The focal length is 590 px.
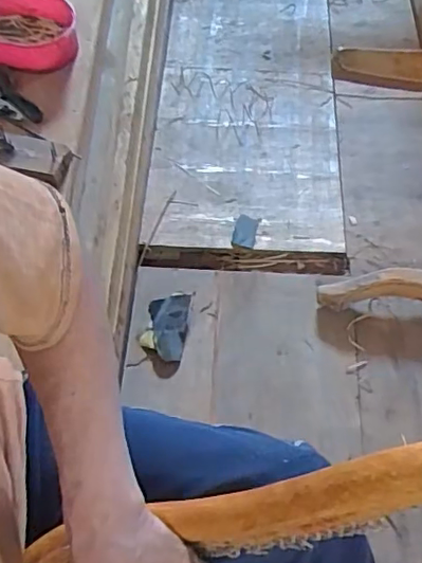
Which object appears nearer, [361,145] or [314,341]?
[314,341]

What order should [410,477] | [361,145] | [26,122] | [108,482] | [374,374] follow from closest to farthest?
[410,477], [108,482], [26,122], [374,374], [361,145]

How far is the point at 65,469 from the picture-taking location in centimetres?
43.8

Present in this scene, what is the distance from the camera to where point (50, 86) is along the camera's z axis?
0.904 meters

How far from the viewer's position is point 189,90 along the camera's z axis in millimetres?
1331

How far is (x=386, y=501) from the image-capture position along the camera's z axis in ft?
1.117

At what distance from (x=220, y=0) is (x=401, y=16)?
468 millimetres

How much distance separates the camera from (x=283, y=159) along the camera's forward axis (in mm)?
1239

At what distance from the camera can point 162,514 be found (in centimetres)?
47.9

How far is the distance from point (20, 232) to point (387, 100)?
45.09 inches

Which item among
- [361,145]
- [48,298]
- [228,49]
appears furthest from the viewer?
[228,49]

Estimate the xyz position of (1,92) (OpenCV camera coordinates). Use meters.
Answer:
(-0.311, -0.282, 0.898)

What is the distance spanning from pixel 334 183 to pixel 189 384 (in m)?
0.512

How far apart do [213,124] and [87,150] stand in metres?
0.458

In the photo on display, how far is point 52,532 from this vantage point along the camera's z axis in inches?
19.60

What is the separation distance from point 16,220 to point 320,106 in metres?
1.067

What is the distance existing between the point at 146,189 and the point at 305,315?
1.329 ft

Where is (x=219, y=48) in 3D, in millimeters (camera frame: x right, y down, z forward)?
(21, -561, 1405)

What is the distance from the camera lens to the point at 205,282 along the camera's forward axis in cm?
106.7

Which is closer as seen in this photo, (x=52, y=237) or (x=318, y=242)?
(x=52, y=237)

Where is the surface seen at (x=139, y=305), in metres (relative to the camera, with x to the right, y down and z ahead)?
(-0.124, 0.041, 1.051)

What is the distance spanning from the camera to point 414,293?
3.337ft
